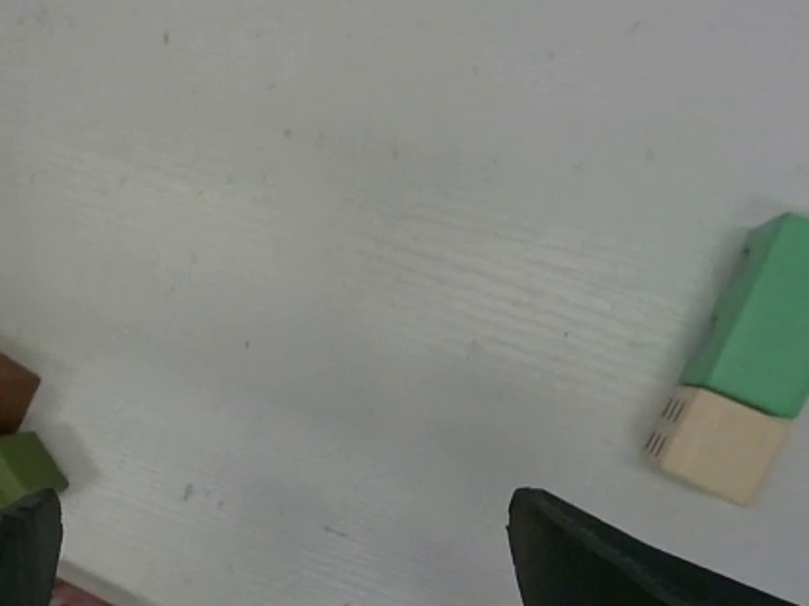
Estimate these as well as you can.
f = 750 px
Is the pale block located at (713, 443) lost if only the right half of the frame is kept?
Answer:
No
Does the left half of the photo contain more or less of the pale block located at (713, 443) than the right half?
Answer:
Less
